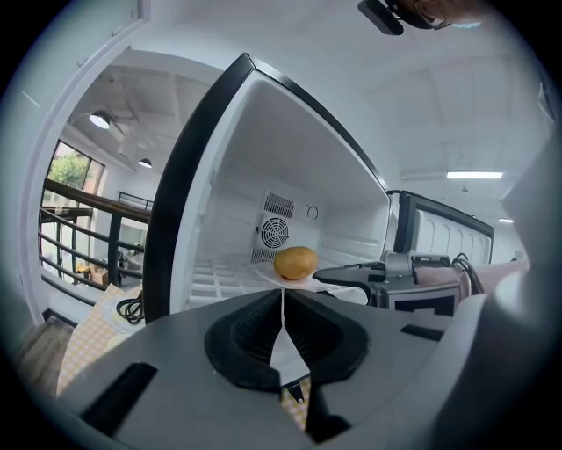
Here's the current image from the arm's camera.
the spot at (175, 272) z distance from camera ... 7.6 centimetres
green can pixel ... Not in this picture
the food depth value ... 22.6 centimetres
